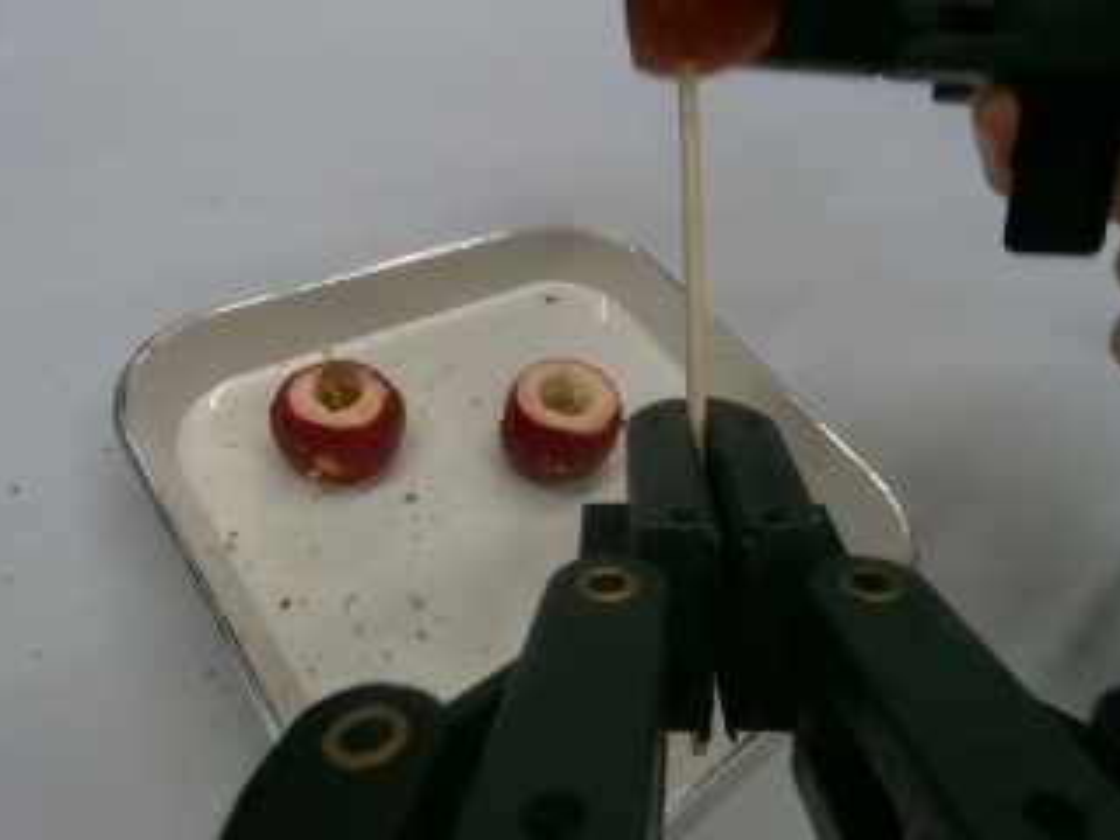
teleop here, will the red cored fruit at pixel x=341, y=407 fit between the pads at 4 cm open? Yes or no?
Yes.
